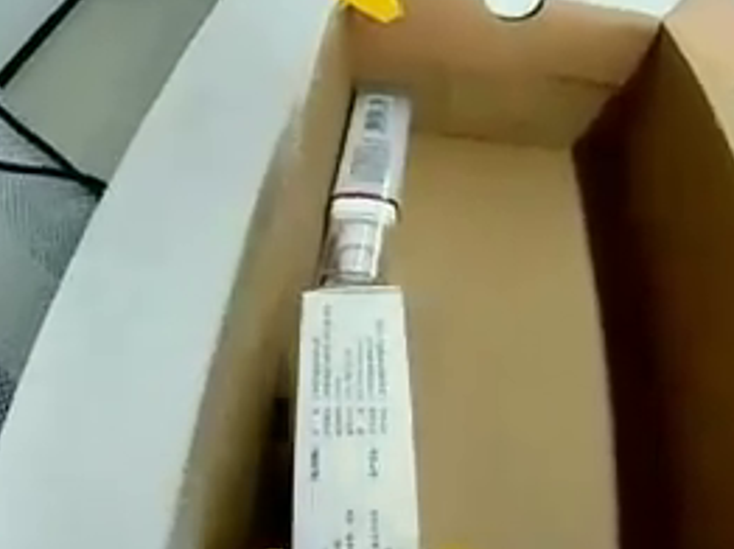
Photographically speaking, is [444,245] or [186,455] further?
[444,245]

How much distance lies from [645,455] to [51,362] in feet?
0.808

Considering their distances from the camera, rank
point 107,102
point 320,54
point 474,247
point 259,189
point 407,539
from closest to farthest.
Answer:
point 407,539 → point 320,54 → point 474,247 → point 259,189 → point 107,102

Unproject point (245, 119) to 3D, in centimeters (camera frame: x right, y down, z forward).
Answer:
(-6.8, -8.8, 31.9)

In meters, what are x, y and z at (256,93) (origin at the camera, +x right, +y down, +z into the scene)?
(-0.065, -0.107, 0.334)

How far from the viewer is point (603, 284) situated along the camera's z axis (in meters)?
0.252

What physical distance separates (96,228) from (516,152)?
0.219 metres

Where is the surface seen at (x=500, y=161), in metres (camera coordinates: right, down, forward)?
(0.069, -0.059, 0.296)

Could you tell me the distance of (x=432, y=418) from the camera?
0.213 meters

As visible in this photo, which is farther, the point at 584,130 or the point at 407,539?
the point at 584,130

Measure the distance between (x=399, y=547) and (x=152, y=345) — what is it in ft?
0.506

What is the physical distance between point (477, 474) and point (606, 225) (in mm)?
144

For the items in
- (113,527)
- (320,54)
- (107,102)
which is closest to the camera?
(113,527)

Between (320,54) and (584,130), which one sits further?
(584,130)

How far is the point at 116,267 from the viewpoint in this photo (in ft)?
0.837

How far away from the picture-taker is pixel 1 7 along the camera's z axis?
5.093 ft

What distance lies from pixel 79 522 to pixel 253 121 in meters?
0.224

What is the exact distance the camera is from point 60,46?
180.2cm

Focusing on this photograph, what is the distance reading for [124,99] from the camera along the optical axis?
5.200 ft

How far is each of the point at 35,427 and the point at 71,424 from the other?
0.017m

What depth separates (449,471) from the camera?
20.1 centimetres

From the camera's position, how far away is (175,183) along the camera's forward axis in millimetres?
288

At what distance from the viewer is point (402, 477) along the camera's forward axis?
0.405ft
